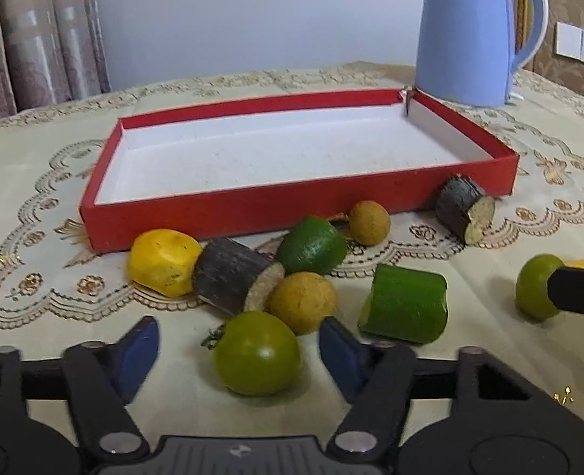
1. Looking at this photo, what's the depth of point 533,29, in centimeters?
Around 45.0 centimeters.
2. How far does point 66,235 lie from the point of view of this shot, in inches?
Around 9.9 inches.
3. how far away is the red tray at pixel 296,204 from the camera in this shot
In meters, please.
Around 0.240 meters.
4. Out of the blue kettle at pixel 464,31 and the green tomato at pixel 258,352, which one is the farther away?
The blue kettle.
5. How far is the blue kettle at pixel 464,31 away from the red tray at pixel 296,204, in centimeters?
Around 42.4 centimeters.
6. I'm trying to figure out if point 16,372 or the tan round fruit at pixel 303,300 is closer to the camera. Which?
Point 16,372.
